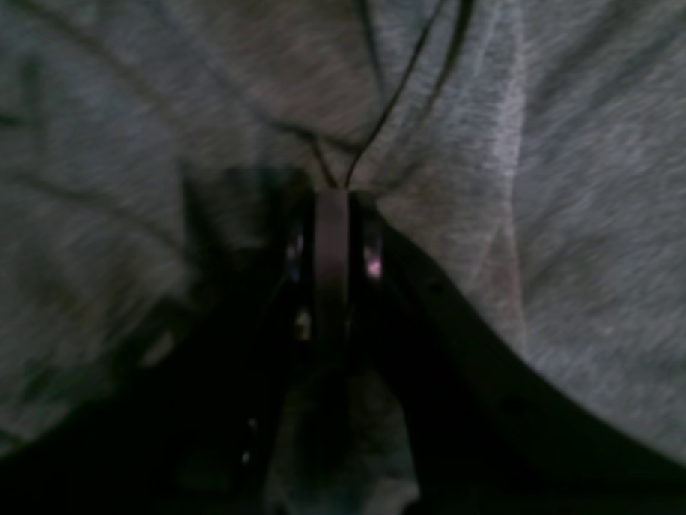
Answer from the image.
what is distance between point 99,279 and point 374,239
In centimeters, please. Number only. 9.8
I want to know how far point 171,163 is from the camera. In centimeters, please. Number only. 12.5
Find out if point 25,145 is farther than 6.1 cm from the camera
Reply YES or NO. YES
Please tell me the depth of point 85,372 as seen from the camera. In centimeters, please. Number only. 14.3
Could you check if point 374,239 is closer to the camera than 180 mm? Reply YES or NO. YES
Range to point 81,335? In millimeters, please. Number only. 140
